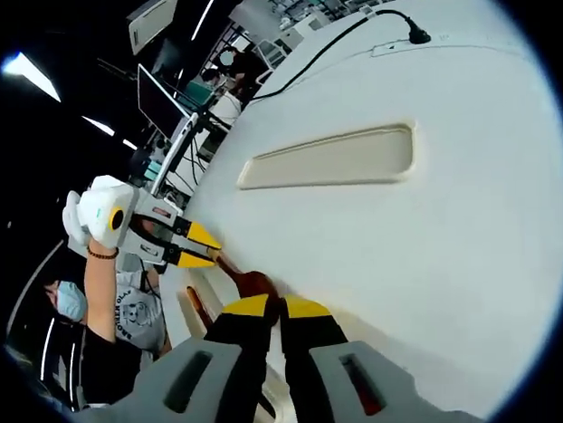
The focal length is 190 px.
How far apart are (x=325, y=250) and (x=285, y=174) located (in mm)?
109

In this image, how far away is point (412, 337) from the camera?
0.219 feet

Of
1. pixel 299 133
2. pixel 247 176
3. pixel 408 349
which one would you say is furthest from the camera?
pixel 247 176

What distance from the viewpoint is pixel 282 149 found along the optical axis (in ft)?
0.787

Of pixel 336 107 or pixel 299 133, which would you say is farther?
pixel 299 133

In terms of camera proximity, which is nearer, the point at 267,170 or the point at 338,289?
the point at 338,289

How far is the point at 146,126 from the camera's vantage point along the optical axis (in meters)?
3.513

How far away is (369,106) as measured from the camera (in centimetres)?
16.2

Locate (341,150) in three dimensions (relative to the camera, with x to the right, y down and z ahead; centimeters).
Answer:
(5.6, -5.6, 16.6)

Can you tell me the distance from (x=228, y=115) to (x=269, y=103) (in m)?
1.543

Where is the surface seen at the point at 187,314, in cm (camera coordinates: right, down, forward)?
(-12.7, 14.2, 21.2)

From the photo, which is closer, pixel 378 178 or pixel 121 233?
pixel 378 178

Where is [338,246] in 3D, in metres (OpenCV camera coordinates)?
(0.040, 0.025, 0.129)

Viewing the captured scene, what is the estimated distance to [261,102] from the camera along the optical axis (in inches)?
17.28

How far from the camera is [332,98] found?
0.217m

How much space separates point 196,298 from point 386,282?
21.8 cm

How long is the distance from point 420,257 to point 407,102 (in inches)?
5.47

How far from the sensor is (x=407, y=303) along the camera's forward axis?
0.079 metres

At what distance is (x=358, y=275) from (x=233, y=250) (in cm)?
15.4

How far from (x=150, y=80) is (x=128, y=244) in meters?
0.448

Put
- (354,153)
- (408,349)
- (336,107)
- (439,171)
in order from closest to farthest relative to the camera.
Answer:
1. (408,349)
2. (439,171)
3. (354,153)
4. (336,107)

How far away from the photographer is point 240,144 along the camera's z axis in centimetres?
38.6

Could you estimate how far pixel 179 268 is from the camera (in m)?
0.337
